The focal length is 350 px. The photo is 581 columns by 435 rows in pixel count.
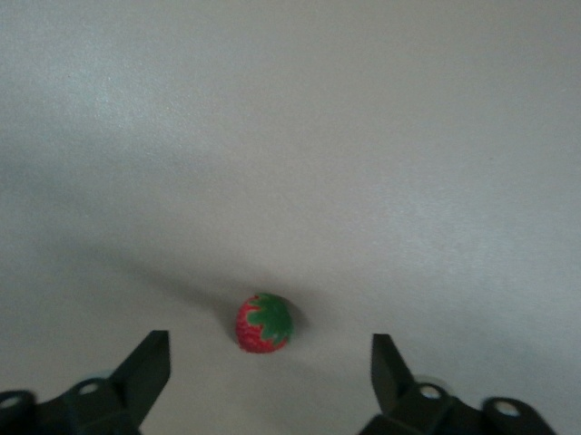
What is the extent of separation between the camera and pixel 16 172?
0.638 feet

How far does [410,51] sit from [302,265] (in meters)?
0.136

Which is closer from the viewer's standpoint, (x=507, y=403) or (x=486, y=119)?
(x=507, y=403)

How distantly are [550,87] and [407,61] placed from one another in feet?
0.279

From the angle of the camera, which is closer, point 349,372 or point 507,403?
point 507,403

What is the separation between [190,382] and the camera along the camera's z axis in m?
0.204

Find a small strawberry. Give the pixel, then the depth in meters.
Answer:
[264, 323], 0.177 meters

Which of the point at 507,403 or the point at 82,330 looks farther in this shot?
the point at 82,330

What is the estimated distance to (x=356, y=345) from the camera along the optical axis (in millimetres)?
206

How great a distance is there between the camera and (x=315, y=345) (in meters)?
0.205

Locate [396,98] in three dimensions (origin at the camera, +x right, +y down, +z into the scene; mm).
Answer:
(58, -70, 199)

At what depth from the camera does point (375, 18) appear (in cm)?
19.6

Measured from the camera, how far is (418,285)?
8.09 inches

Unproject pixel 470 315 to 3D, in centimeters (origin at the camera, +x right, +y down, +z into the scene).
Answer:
(10.5, 5.6, 20.7)

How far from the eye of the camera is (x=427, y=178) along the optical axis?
0.202m

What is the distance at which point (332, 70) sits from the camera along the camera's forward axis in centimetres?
19.7

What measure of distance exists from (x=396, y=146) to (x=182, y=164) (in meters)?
0.121

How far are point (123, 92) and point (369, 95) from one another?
5.42 inches
